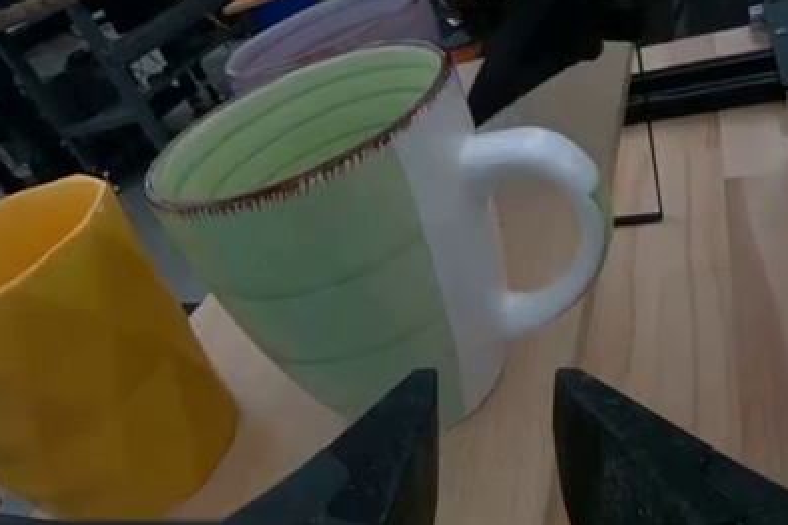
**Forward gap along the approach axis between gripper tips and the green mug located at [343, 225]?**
About 0.046 m

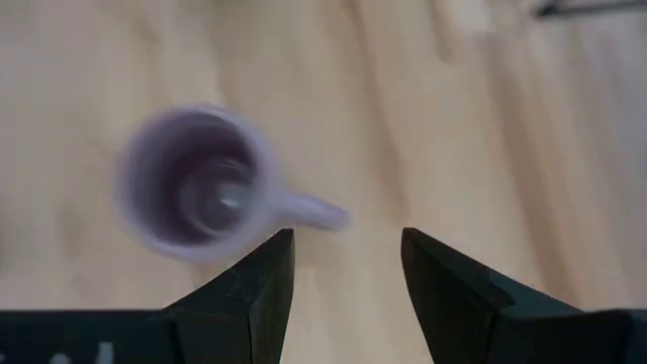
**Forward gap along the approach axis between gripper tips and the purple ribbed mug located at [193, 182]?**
About 0.139 m

